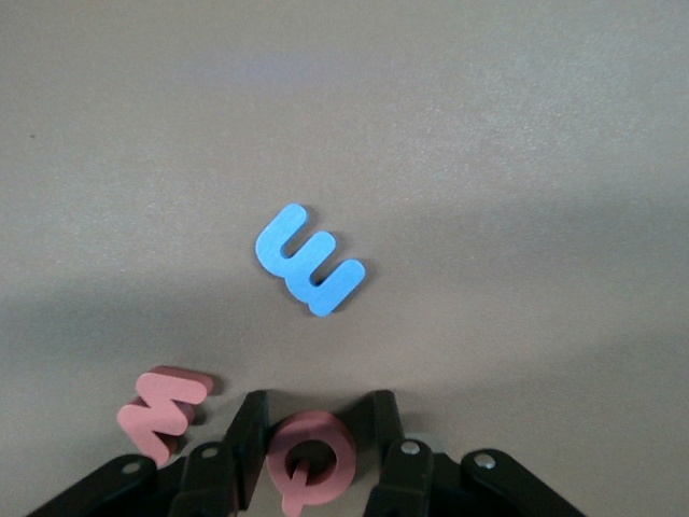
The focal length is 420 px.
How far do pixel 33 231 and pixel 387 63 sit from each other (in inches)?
5.58

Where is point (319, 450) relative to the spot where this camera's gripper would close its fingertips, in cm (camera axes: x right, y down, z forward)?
(0.1, 1.1, -1.1)

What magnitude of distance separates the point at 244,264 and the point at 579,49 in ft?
0.459

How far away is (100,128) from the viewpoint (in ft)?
0.487

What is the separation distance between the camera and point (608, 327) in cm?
15.1

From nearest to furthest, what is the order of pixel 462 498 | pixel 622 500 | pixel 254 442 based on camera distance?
pixel 462 498, pixel 254 442, pixel 622 500

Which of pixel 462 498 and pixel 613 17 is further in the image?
pixel 613 17

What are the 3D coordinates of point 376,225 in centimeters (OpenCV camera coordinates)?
(1.1, -1.2, 14.9)

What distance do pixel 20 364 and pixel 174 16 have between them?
0.140m

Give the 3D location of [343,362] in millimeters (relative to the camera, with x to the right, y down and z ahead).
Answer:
(-1, 38, 154)

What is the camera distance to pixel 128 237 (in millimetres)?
151

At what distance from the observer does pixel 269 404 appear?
0.509 ft

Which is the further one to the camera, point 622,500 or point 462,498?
point 622,500

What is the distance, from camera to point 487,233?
0.149 meters

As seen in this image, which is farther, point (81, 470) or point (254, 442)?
point (81, 470)

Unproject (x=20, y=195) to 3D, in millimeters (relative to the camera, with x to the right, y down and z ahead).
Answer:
(-119, -24, 151)

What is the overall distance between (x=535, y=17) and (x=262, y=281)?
0.133m

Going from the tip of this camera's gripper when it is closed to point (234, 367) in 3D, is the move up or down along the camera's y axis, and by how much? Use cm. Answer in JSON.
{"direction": "up", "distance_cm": 2.0}

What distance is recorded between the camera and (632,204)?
0.147 meters

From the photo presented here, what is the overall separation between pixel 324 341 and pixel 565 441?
0.321 ft

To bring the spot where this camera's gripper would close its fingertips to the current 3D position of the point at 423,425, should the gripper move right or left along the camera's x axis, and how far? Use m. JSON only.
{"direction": "right", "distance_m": 0.040}

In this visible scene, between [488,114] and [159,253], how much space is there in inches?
5.03

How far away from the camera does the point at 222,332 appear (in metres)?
0.153

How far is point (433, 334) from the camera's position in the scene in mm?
152

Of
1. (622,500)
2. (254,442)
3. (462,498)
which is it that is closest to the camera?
(462,498)

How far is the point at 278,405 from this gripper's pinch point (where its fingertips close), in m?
0.018

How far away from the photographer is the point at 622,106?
14.5 cm
